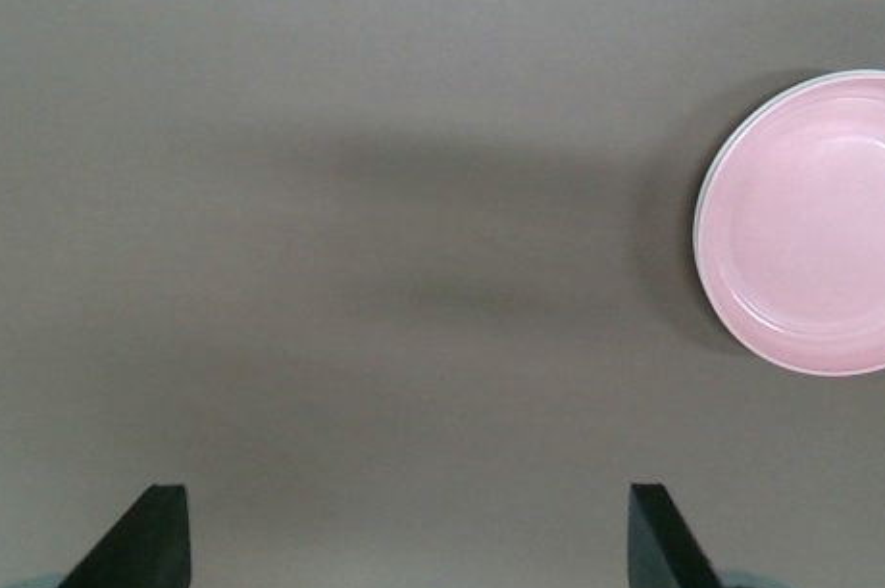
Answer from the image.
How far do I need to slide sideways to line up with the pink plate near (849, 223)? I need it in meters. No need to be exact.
right by 0.27 m
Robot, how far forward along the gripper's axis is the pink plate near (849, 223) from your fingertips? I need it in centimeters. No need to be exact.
33 cm
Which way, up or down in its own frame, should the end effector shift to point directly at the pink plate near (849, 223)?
up
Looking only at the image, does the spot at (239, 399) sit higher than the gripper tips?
yes
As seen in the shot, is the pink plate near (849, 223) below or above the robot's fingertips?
above
